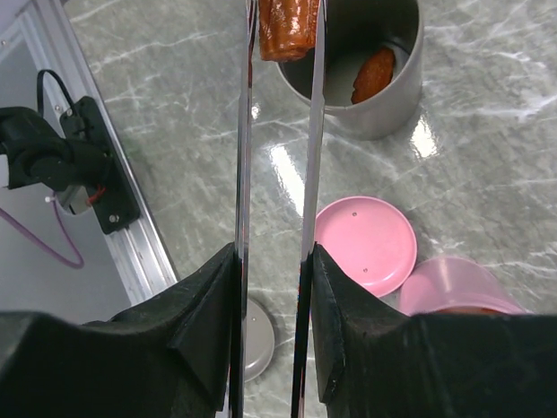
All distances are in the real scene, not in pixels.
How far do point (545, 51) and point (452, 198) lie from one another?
0.158 metres

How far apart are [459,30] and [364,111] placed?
18.2cm

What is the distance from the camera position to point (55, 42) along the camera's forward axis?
0.547m

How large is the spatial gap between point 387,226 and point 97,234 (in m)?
0.422

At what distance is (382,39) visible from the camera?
0.359 meters

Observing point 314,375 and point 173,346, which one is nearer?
point 173,346

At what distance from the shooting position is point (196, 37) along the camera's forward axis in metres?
0.457

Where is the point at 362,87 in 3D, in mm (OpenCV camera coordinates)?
(89, -128, 368)

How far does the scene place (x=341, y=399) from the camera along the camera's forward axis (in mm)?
67

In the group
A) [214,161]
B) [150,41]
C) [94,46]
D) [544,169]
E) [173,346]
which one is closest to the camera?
[173,346]

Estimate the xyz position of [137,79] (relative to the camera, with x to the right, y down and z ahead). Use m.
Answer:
(-0.197, -0.181, 0.495)

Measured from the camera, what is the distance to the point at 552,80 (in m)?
0.319

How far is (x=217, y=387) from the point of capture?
0.322 feet

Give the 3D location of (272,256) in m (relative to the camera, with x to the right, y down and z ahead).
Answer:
(-0.007, 0.057, 0.431)

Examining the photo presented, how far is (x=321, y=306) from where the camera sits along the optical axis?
0.092 metres

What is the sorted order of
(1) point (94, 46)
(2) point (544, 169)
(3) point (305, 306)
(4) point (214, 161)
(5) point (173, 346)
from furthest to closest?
(1) point (94, 46) → (4) point (214, 161) → (2) point (544, 169) → (3) point (305, 306) → (5) point (173, 346)

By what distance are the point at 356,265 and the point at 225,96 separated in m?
0.261

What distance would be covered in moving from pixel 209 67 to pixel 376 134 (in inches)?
9.33

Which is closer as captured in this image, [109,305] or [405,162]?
[405,162]

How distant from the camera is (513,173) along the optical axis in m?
0.334

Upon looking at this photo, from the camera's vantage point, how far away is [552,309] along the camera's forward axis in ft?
1.073

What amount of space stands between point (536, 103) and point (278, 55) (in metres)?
0.312

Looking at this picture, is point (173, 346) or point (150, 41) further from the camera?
point (150, 41)
